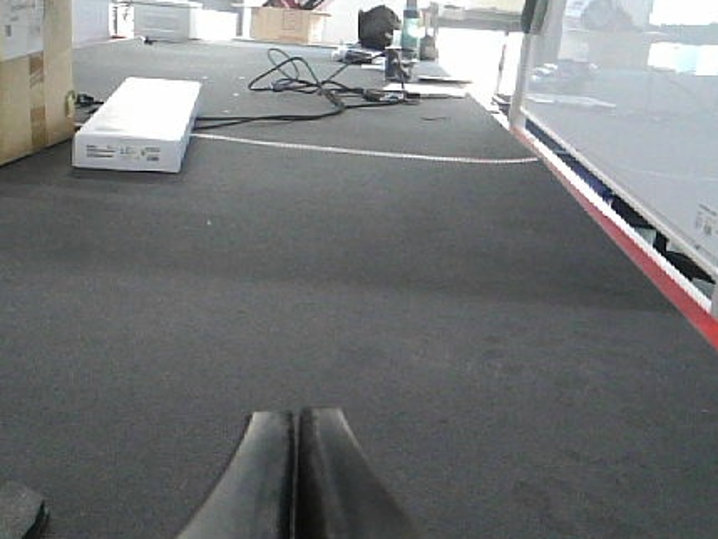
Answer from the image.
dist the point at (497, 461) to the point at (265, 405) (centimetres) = 14.8
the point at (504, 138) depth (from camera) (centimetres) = 157.7
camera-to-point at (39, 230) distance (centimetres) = 81.5
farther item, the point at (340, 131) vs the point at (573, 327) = point at (340, 131)
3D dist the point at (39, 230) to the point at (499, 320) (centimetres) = 46.1
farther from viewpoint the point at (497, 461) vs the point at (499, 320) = point at (499, 320)
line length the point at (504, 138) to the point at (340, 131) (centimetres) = 31.2
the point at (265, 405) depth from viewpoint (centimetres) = 53.1
